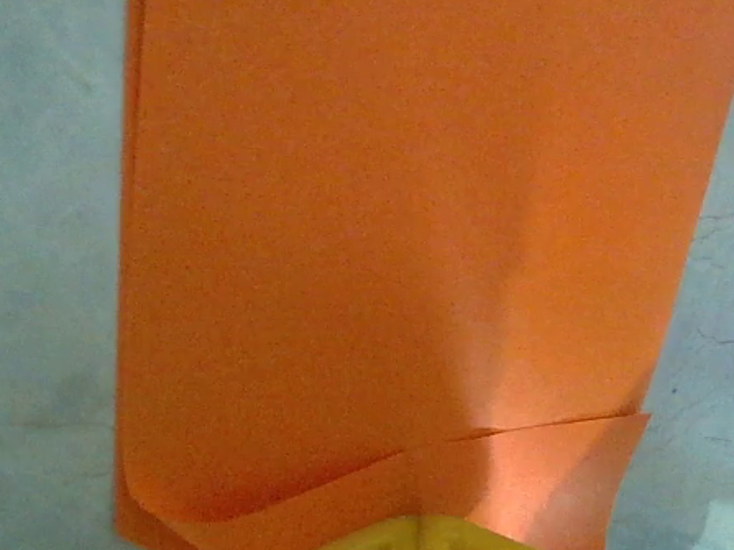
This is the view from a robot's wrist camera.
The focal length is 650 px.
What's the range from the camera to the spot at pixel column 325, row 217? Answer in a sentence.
The camera is separated from the spot at pixel column 325, row 217 by 2.8 inches.
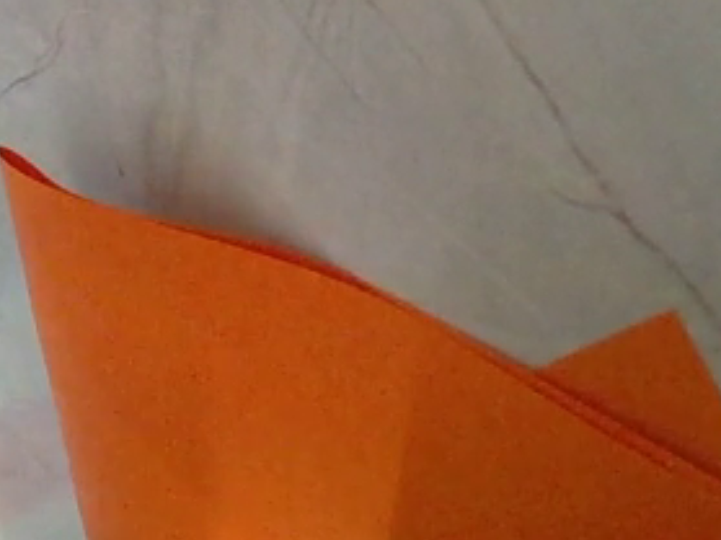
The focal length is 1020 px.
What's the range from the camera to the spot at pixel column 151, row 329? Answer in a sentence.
The camera is separated from the spot at pixel column 151, row 329 by 3.9 inches.
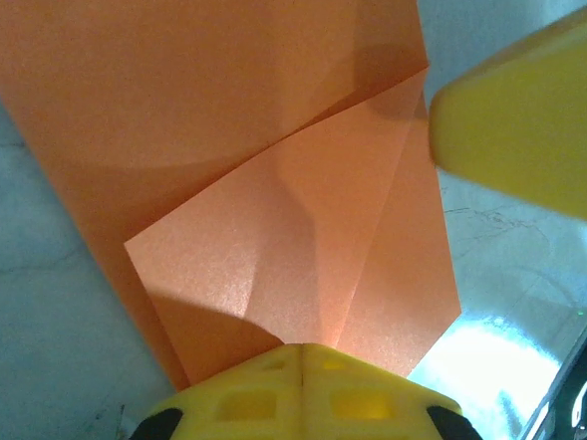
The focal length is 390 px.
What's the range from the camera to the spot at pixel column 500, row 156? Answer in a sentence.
The camera is separated from the spot at pixel column 500, row 156 by 2.6 inches.
